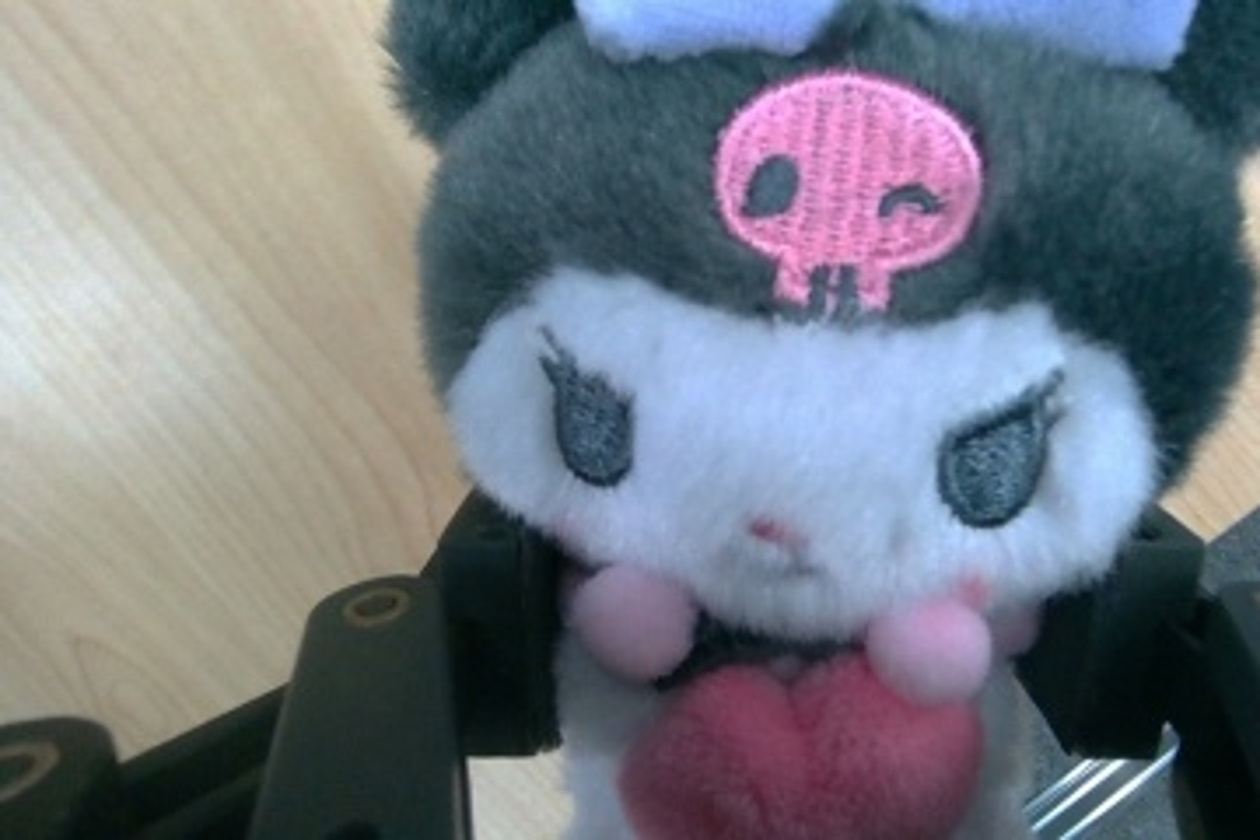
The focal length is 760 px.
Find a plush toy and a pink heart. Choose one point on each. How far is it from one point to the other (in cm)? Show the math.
Plush toy: at (841, 271), depth ~ 5.6 cm
Pink heart: at (813, 761), depth ~ 6.4 cm
Gap across the image ~ 4.0 cm
Depth gap = 6.4 - 5.6 = 0.8 cm
Total distance = sqrt(gap across the image**2 + depth gap**2) = sqrt(4.0**2 + 0.8**2) = 4.1 cm
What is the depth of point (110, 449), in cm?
25.9
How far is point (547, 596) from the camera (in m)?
0.075
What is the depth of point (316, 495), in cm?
26.8
